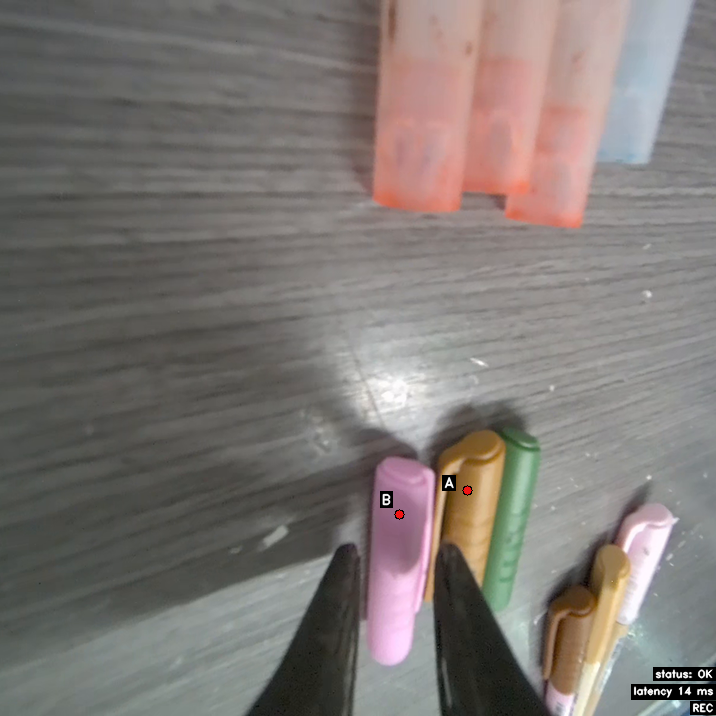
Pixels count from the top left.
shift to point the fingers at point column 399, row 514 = Right by 2 mm, then up by 13 mm.
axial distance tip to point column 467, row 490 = 13 mm.
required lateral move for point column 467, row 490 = Right.
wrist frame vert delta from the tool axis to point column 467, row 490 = Up by 11 mm.
